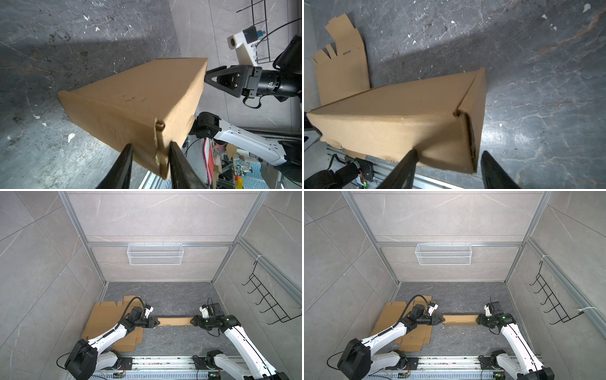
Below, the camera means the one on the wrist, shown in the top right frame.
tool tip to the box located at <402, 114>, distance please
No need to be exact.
about 0.05 m
